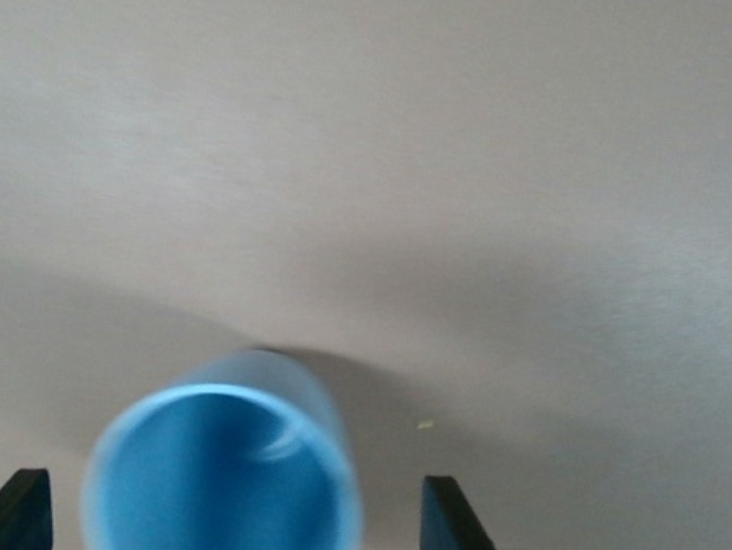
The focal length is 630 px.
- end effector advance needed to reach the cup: 8 centimeters
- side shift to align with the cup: 1 centimeter left
